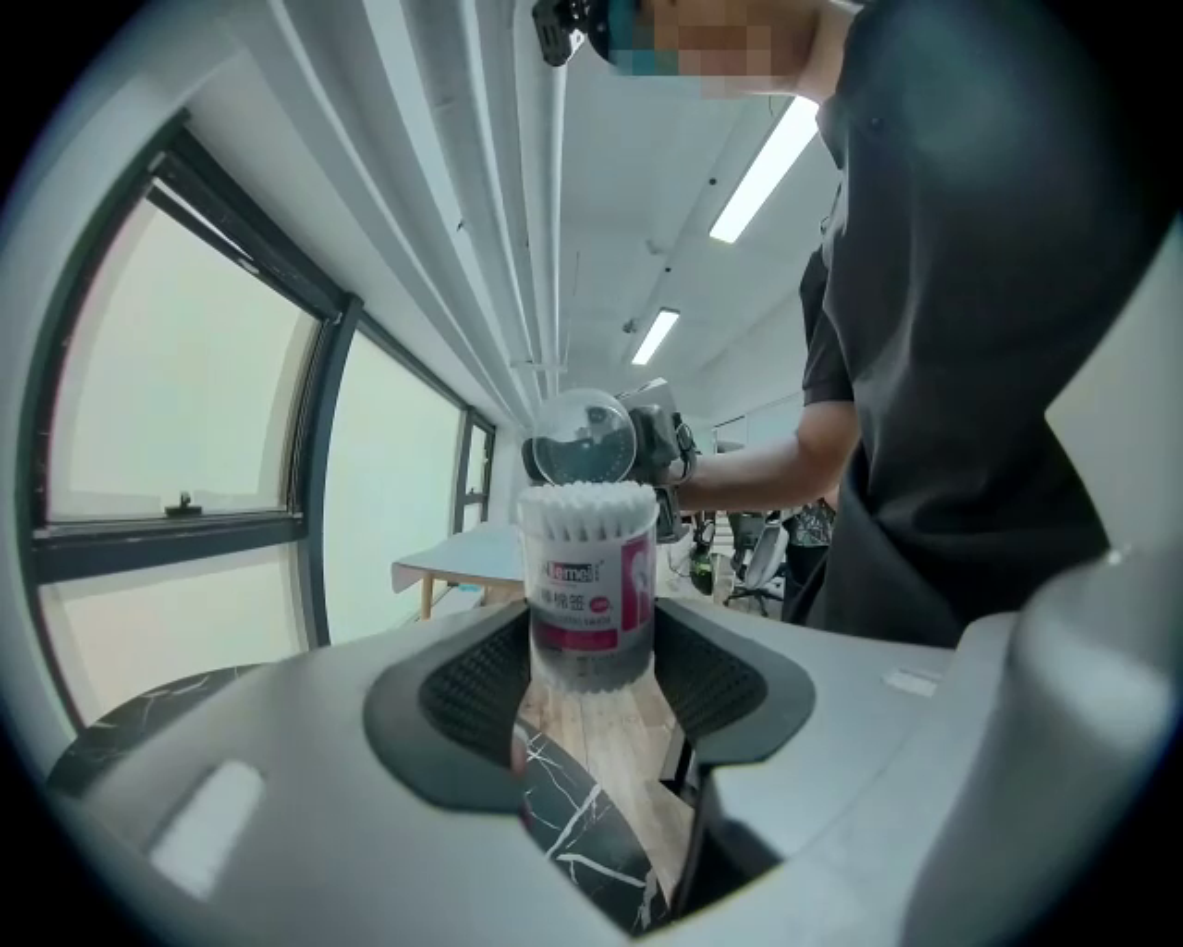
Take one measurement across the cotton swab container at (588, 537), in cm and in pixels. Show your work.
Actual size ≈ 4.7 cm
Edge pixels: (525, 587), (653, 587)
Size in the image = 653 - 525 = 128 px
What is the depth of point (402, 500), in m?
1.546
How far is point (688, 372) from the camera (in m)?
4.772
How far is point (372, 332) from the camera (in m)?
1.019
